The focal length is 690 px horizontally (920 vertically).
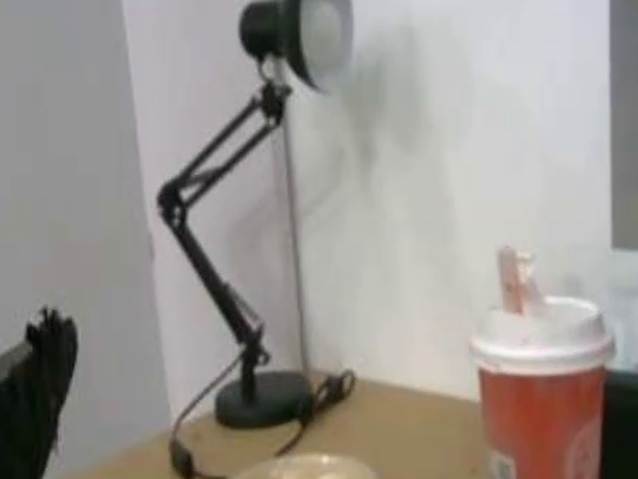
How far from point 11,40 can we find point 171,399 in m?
0.600

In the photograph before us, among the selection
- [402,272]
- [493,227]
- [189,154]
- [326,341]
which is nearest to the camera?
[493,227]

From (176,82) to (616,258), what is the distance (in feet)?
2.844

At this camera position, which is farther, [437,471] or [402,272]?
[402,272]

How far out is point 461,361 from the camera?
37.73 inches

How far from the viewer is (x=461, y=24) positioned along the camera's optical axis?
0.920 m

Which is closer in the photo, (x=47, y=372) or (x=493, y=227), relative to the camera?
(x=47, y=372)

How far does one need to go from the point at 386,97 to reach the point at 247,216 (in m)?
0.310

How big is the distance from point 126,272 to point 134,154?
0.180 m

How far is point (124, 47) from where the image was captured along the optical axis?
1392 mm

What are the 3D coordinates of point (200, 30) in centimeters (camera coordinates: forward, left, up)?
(125.3, 21.1, 27.6)

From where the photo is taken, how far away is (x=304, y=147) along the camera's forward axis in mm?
1141

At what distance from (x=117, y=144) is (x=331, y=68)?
0.635 metres

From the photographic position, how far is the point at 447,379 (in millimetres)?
980

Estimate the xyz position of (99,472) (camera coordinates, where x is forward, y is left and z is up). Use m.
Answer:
(0.860, 0.284, -0.226)

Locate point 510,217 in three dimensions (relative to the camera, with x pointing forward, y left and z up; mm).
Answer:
(890, -245, 19)

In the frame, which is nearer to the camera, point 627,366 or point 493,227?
point 627,366

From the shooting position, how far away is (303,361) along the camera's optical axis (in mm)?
1184

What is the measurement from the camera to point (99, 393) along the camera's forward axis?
4.358ft

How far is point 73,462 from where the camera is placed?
4.228 feet

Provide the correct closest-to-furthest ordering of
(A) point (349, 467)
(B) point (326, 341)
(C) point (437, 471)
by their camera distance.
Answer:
(A) point (349, 467) → (C) point (437, 471) → (B) point (326, 341)

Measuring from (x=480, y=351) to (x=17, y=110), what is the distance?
1.059 meters

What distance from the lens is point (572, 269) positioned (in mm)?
739
